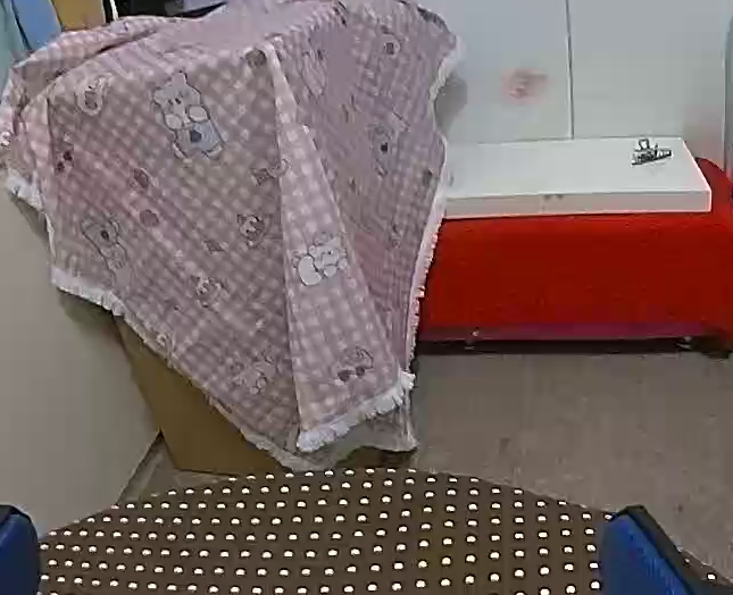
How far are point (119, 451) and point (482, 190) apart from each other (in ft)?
2.92

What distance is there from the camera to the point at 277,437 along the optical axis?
46.84 inches

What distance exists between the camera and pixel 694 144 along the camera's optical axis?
1.51 metres

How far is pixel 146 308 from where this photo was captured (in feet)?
3.73

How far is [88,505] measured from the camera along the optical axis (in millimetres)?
1168

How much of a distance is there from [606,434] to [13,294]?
110.9 cm

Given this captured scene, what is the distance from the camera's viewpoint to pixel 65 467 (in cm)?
110.9

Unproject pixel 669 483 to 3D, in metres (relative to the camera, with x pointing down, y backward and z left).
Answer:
(0.338, -1.188, -0.568)

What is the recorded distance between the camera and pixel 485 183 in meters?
1.44

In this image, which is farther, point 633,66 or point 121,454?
point 633,66

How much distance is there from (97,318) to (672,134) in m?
1.32

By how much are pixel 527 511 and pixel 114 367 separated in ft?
3.48

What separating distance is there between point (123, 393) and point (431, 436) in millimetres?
616

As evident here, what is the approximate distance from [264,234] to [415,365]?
689 mm

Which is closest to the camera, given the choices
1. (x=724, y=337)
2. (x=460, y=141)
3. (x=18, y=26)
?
(x=18, y=26)

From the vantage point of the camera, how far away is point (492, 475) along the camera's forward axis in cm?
128.6

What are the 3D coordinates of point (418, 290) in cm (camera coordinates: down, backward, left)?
(-1.5, -137.2, -10.2)

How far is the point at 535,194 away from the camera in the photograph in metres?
1.37

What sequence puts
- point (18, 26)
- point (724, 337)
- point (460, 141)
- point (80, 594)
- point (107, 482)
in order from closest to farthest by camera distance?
point (80, 594)
point (18, 26)
point (107, 482)
point (724, 337)
point (460, 141)

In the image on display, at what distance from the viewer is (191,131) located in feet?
3.13

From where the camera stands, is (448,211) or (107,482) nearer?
(107,482)

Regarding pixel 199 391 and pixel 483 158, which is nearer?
pixel 199 391

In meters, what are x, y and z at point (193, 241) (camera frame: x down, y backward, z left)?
(-0.086, -1.044, 0.261)
